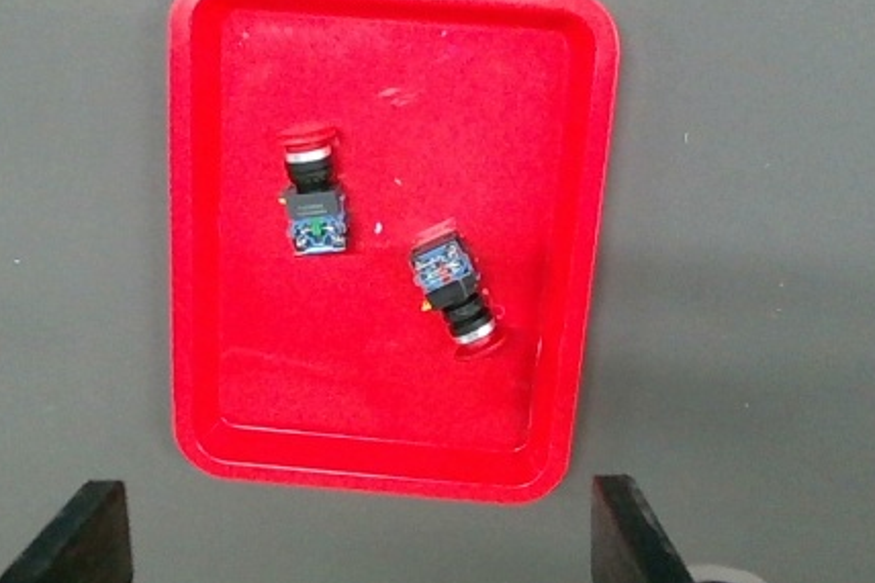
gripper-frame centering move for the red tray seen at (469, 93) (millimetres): right by 45, then up by 118
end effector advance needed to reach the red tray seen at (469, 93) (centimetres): 34.2
